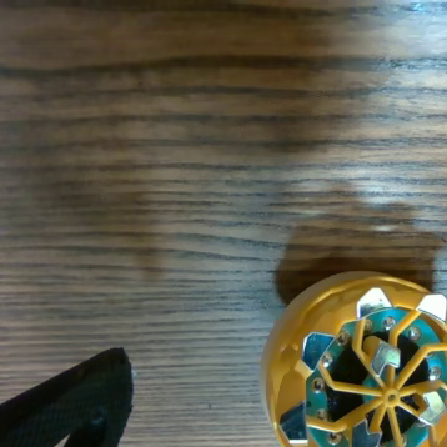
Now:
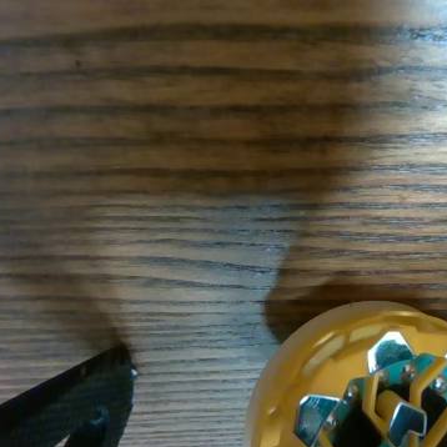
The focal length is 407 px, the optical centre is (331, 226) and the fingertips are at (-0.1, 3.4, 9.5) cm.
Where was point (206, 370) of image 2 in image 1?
[226, 329]
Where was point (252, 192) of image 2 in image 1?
[269, 183]
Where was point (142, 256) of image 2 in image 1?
[179, 233]
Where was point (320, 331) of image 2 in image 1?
[319, 293]
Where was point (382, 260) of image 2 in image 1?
[370, 238]
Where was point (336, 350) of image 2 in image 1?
[332, 305]
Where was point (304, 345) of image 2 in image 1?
[305, 304]
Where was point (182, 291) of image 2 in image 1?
[210, 262]
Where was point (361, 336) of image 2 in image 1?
[351, 294]
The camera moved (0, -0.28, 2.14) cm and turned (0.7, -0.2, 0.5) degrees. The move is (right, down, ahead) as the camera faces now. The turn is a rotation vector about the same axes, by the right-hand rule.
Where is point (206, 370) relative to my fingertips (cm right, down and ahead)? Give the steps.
In image 1: (226, 329)
Lens distortion: small
Corrected for the turn = (226, 329) rotated by (-0.7, 0.2, -0.5) degrees = (228, 335)
Shift in y = 335 − 370 = -35 px
Pixels from centre = 335 − 226 = 109 px
Depth = (focal length × move down − pixels from centre × move ahead) / shift = (407 × (-0.28) − 109 × 2.14) / (-35) = (-113.96 − 233.26) / (-35) = -347.22 / (-35) = 9.9 cm
Right of the camera = (x − centre x) × depth / focal length = (206 − 331) × 9.9 / 407 = -3.0 cm
Down from the camera = (y − centre y) × depth / focal length = (370 − 226) × 9.9 / 407 = 3.5 cm
Offset = (right, down, depth) − fingertips = (-3.0, 3.5, 9.9) − (-0.1, 3.4, 9.5) = (-2.9, 0.1, 0.4) cm
Between the fingers? maybe
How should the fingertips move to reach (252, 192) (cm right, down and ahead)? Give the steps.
In image 1: (269, 183)
Lens distortion: small
Corrected for the turn = (269, 183) rotated by (-0.7, 0.2, -0.5) degrees = (270, 189)
Shift in x = 270 − 252 = 18 px
Pixels from centre = 270 − 331 = -61 px
Depth = (focal length × move right − pixels from centre × move ahead) / shift = (407 × 0 − (-61) × 2.14) / 18 = (0 − (-130.54)) / 18 = 130.54 / 18 = 7.3 cm
Right of the camera = (x − centre x) × depth / focal length = (252 − 331) × 7.3 / 407 = -1.4 cm
Down from the camera = (y − centre y) × depth / focal length = (192 − 226) × 7.3 / 407 = -0.6 cm
Offset = (right, down, depth) − fingertips = (-1.4, -0.6, 7.3) − (-0.1, 3.4, 9.5) = (-1.3, -4.0, -2.2) cm
Between the fingers? no
